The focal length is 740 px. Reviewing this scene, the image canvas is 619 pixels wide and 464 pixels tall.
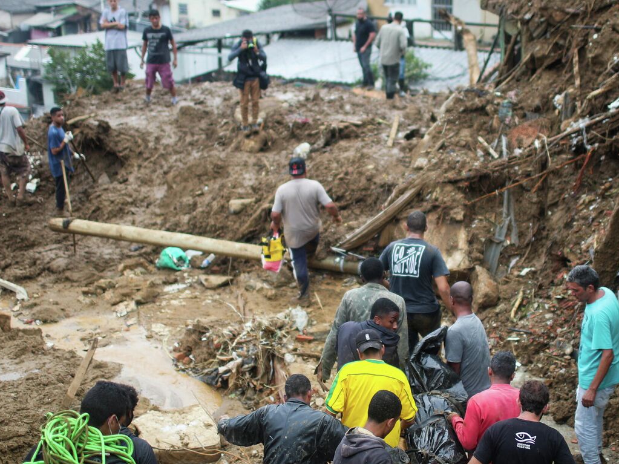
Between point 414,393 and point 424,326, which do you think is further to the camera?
point 424,326

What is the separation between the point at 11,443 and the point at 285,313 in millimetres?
3276

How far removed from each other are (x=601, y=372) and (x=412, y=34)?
658 inches

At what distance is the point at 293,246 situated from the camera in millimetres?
8559

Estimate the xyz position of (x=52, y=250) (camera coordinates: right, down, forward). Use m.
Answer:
(-3.57, 0.25, 10.75)

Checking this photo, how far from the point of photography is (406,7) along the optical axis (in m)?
29.8

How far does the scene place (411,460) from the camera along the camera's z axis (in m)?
4.46

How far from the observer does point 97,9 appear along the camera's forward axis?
48.5 m

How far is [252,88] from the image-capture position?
484 inches

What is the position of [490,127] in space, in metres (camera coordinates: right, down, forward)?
(2.33, -1.34, 9.34)

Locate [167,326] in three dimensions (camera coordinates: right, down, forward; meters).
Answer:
(-1.56, 1.06, 8.40)

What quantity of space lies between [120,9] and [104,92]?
174cm

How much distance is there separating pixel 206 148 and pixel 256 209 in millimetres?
2853

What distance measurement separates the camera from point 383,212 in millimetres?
8907

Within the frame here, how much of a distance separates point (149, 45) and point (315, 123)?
4.15 m

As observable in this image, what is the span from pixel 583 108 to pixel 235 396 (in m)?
4.77

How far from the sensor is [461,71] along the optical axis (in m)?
17.8

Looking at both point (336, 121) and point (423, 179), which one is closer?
point (423, 179)

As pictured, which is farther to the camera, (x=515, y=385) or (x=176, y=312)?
(x=176, y=312)

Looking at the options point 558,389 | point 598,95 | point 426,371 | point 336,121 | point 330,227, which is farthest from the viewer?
point 336,121

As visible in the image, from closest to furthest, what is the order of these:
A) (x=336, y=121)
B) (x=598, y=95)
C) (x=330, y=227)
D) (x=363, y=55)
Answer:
(x=598, y=95) < (x=330, y=227) < (x=336, y=121) < (x=363, y=55)

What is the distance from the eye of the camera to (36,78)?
33.8 m

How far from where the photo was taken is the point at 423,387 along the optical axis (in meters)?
5.10
